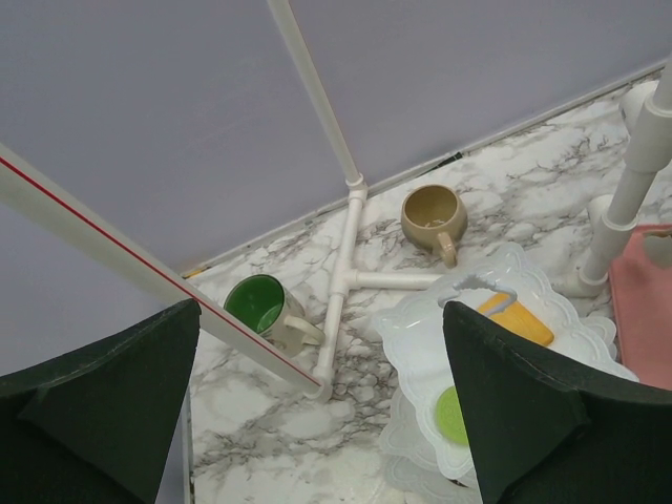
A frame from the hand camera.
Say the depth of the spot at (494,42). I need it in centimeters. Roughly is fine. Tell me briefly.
Depth: 63 cm.
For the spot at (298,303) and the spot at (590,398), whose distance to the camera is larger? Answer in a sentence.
It would be the spot at (298,303).
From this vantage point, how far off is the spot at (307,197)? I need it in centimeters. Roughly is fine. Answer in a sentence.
It's roughly 79 cm from the lens.
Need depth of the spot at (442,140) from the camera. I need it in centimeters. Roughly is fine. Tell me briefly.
About 76 cm from the camera.
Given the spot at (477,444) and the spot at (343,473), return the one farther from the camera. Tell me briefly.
The spot at (343,473), by depth.
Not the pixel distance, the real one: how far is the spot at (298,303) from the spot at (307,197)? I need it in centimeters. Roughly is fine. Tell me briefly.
~23 cm
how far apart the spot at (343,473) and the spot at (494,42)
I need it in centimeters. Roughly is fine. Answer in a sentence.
That's roughly 67 cm.
